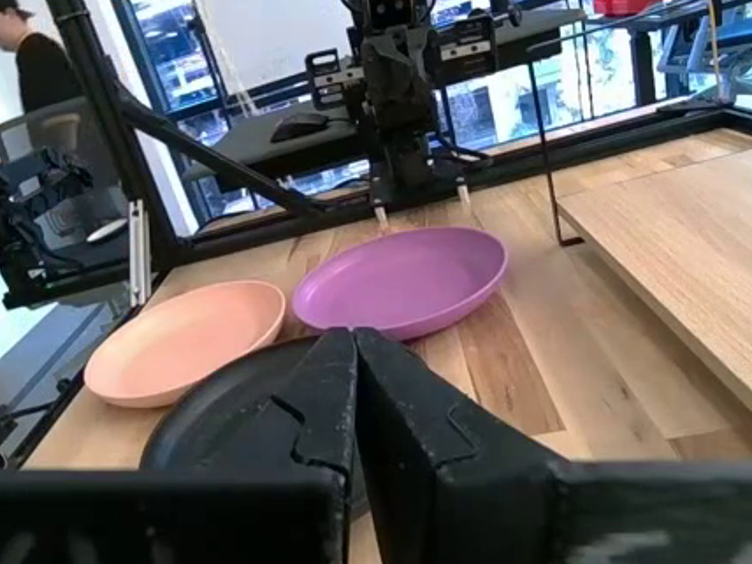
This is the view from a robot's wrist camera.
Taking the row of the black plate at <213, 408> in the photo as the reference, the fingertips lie above it.
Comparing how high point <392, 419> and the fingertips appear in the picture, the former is lower.
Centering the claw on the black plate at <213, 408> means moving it 76 mm to the left and 194 mm down.
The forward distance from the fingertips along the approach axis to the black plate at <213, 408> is 251 mm.
